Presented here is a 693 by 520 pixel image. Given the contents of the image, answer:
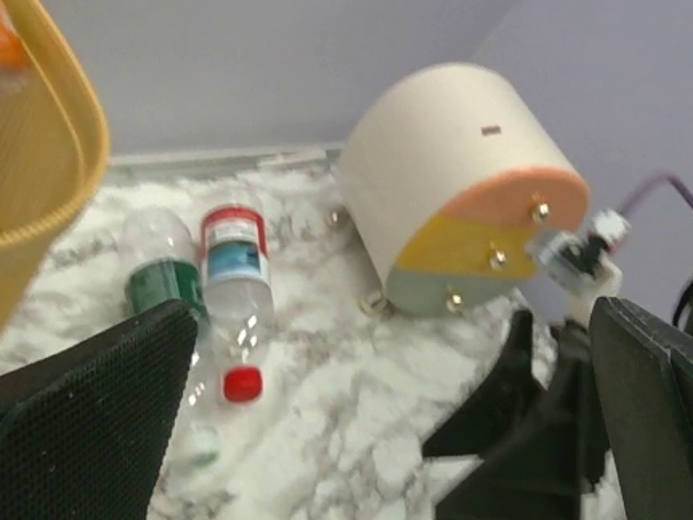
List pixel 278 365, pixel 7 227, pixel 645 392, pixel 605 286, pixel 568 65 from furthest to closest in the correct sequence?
pixel 568 65
pixel 278 365
pixel 605 286
pixel 7 227
pixel 645 392

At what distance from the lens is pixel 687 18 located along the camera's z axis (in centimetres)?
81.7

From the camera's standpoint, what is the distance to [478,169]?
65.4 cm

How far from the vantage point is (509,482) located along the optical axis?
37.9 cm

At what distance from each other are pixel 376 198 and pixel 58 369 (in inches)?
25.36

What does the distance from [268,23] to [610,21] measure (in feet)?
1.549

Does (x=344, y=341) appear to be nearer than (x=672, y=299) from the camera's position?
Yes

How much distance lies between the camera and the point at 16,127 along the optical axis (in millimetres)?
346

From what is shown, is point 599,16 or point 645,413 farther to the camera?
point 599,16

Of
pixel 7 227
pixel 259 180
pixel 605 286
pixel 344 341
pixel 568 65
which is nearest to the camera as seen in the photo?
pixel 7 227

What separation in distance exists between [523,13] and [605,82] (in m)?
0.162

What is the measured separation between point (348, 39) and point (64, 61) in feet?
1.707

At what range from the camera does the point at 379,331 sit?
781 mm

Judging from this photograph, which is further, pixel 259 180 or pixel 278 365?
pixel 259 180

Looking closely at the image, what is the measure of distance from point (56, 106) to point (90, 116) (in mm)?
25

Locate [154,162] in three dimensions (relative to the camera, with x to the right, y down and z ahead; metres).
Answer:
(-0.202, -0.105, 0.766)

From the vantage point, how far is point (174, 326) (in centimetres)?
14.3

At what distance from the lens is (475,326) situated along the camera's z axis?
883mm

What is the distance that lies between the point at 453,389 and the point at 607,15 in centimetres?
53.3

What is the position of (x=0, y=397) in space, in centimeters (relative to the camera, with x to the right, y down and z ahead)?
(-4.5, 1.8, 9.7)

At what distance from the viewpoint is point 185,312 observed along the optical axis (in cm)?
14.9

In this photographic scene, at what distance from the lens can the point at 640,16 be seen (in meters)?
0.854

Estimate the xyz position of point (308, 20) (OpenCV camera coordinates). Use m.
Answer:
(-0.039, -0.254, 0.733)
